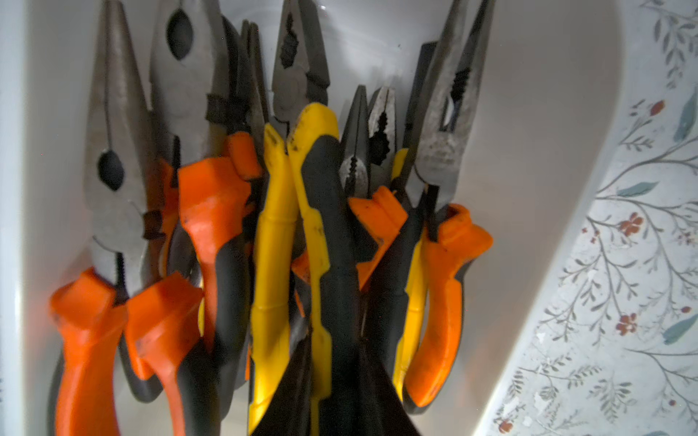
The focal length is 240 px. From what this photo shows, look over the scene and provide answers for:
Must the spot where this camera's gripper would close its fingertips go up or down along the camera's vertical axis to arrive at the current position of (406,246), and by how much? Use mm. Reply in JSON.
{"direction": "up", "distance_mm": 39}

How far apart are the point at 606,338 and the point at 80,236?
1.015 feet

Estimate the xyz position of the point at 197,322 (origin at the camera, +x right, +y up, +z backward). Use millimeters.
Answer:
(-49, -36, -86)

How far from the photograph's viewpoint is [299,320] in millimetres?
112

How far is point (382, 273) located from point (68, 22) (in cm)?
11.3

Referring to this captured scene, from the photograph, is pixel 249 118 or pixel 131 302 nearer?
pixel 131 302

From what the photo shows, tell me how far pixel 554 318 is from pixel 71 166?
0.865 feet

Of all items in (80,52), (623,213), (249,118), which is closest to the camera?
(80,52)

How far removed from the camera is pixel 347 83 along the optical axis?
0.123 meters

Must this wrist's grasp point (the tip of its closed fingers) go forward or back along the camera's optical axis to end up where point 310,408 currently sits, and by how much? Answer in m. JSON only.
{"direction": "back", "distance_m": 0.019}

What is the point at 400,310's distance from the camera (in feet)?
0.313

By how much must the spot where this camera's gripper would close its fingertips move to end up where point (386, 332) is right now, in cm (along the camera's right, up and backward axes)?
(1.8, 0.7, 0.0)

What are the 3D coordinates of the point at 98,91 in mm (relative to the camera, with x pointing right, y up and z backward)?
(-67, 32, -69)

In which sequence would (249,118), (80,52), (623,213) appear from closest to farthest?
(80,52), (249,118), (623,213)

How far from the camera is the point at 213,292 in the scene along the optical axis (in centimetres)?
8.7

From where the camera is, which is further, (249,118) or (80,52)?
(249,118)

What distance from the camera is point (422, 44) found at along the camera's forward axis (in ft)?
0.399

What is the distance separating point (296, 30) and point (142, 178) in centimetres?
7.5

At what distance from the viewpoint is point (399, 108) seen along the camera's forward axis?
0.418 ft

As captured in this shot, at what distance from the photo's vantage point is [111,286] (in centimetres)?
7.5

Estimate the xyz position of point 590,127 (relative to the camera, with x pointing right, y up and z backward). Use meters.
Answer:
(0.082, 0.026, -0.079)

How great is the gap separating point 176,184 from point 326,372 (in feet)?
0.248

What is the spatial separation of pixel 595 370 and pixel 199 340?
10.92 inches

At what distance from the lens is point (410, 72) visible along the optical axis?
0.410 feet

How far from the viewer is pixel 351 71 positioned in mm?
122

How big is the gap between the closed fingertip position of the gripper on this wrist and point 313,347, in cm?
2.4
